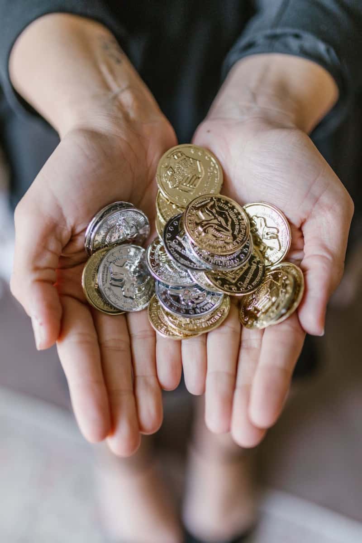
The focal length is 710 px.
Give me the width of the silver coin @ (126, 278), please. roughly 0.035 m
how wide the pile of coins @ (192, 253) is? Best guess: 0.113 m.
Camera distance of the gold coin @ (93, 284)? About 0.363 m.
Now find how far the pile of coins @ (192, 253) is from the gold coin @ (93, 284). Roughly 0.053 m in a straight line.
